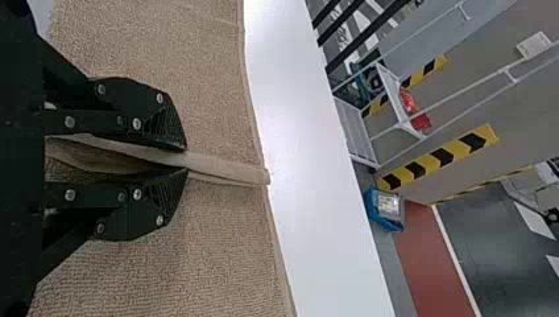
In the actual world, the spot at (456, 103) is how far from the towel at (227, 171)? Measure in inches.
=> around 77.9 inches
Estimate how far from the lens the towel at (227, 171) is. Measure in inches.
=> around 8.5 inches
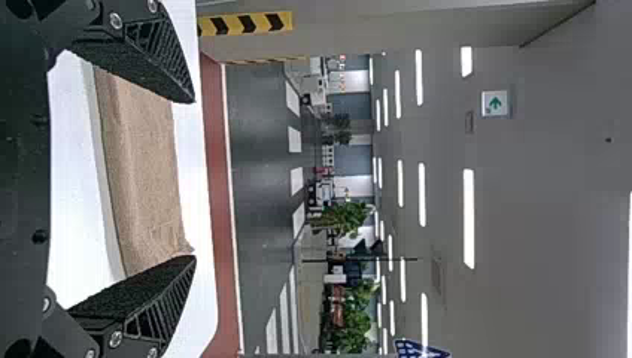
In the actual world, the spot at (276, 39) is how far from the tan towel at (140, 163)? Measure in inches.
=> around 87.1 inches
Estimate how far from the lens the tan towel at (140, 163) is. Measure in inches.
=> around 17.1 inches
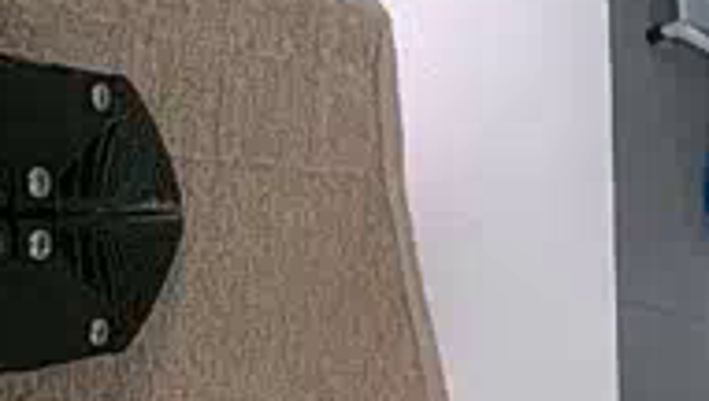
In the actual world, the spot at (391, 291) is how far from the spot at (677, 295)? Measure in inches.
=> around 61.7 inches
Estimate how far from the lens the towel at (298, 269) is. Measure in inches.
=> around 10.1 inches
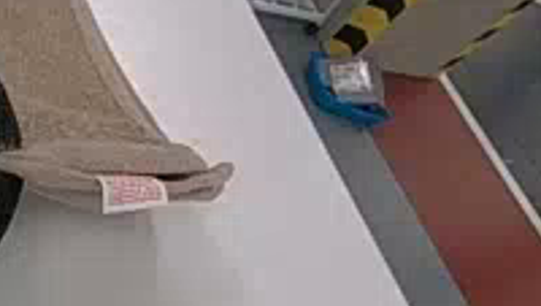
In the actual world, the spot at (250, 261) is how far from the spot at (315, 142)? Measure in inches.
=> around 4.8 inches
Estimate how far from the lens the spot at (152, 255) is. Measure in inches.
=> around 10.6 inches
